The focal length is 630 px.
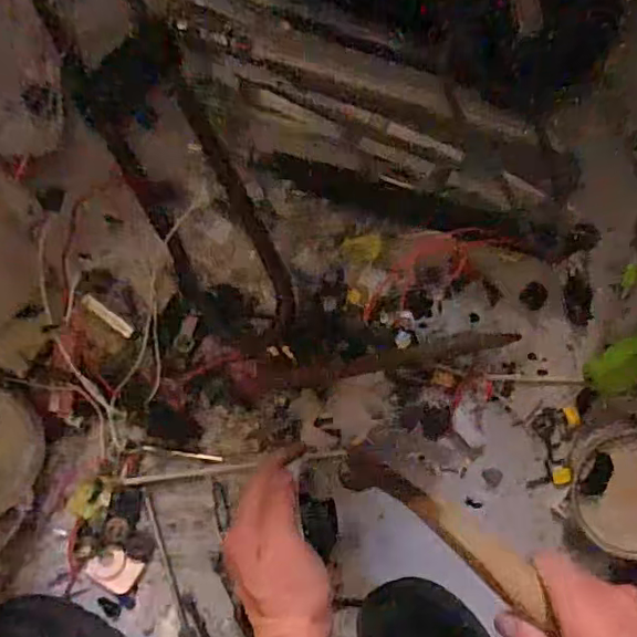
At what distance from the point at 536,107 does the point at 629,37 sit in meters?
0.085

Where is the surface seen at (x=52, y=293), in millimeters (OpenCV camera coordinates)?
(-197, -16, 515)

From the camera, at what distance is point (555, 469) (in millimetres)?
535

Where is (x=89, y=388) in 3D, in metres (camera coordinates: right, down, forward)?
(-0.175, 0.057, 0.521)

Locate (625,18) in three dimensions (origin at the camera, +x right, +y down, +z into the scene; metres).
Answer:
(0.238, -0.231, 0.480)

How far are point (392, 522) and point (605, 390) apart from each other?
0.223 metres

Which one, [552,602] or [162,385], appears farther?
[162,385]

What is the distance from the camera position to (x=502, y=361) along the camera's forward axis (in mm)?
541

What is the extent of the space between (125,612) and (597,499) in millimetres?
407

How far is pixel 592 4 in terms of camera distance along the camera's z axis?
1.584ft

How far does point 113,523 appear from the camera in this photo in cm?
52.0

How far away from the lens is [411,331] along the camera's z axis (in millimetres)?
532

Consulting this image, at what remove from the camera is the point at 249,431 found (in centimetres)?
53.0

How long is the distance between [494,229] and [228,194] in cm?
22.0

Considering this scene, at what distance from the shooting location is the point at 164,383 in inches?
20.81

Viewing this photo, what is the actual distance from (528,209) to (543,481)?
24.0cm

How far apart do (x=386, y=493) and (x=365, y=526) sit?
0.033m

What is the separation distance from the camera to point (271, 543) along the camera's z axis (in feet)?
1.363

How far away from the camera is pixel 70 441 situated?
0.519 m

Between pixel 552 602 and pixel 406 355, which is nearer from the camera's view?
pixel 552 602
